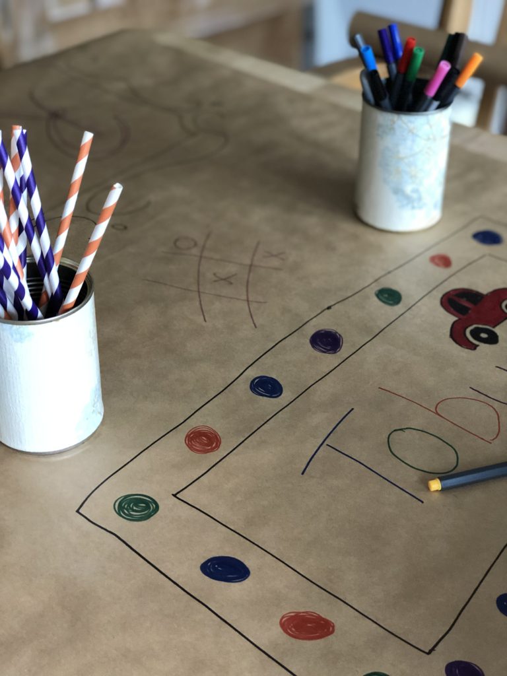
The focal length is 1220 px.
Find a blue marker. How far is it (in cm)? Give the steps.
Location: (387, 53)
Endpoints: (382, 28), (393, 79)
Apparent span = sqrt((393 - 382)^2 + (79 - 28)^2) = 52 px
Real span ≈ 4.6 cm
Depth = focal length * real span / apparent span = 1220 * 4.6 / 52 = 107.9 cm
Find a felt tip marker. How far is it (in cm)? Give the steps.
Location: (401, 70)
Endpoints: (393, 107), (411, 37)
Apparent span = sqrt((411 - 393)^2 + (107 - 37)^2) = 72 px
Real span ≈ 6.3 cm
Depth = focal length * real span / apparent span = 1220 * 6.3 / 72 = 106.8 cm
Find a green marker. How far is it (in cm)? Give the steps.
Location: (410, 78)
Endpoints: (401, 109), (420, 47)
Apparent span = sqrt((420 - 401)^2 + (109 - 47)^2) = 65 px
Real span ≈ 5.7 cm
Depth = focal length * real span / apparent span = 1220 * 5.7 / 65 = 107.0 cm
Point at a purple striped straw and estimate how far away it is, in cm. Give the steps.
Location: (39, 220)
Endpoints: (18, 129), (57, 309)
Apparent span = sqrt((57 - 18)^2 + (309 - 129)^2) = 184 px
Real span ≈ 13.2 cm
Depth = focal length * real span / apparent span = 1220 * 13.2 / 184 = 87.5 cm
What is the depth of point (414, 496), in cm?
87.4
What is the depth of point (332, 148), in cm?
127.3
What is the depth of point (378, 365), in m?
0.975
